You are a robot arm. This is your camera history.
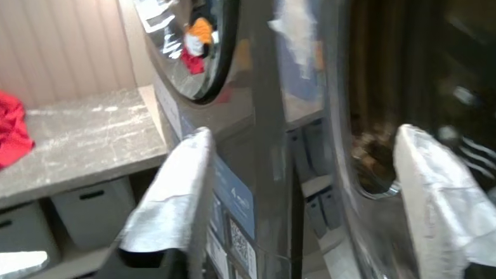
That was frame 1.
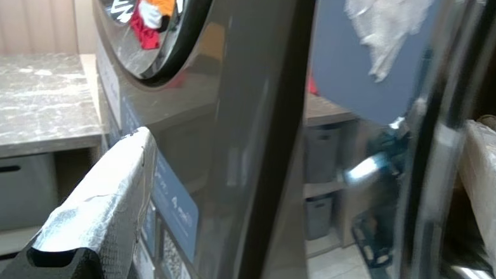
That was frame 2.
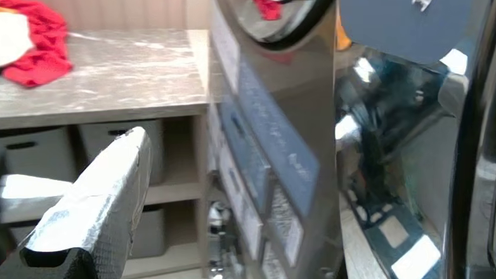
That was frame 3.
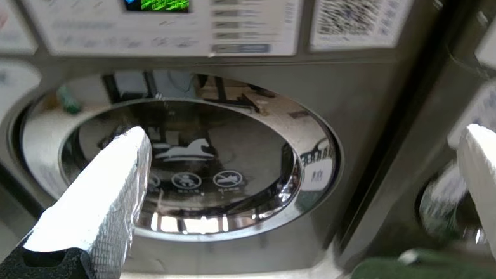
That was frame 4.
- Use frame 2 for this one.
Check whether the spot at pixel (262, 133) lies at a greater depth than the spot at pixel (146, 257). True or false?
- false
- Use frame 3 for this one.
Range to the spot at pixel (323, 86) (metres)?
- About 0.43 metres.
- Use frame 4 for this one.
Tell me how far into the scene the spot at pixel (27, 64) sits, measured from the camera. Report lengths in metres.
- Roughly 0.52 metres from the viewpoint.
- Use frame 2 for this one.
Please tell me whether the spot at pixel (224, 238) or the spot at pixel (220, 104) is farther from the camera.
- The spot at pixel (224, 238).
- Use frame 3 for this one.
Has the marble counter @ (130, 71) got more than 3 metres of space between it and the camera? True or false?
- false
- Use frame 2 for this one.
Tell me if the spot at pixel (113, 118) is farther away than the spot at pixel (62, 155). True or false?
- false
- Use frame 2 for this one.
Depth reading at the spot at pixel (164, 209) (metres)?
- Close to 0.53 metres.
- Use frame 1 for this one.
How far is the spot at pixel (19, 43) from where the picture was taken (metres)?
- Looks like 1.47 metres.
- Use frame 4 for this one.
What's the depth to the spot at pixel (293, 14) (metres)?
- 0.46 metres, roughly.
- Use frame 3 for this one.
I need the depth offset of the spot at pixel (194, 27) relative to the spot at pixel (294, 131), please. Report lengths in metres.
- I'd say 1.11 metres.
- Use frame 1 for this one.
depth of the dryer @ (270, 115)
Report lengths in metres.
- It's roughly 0.47 metres from the lens.
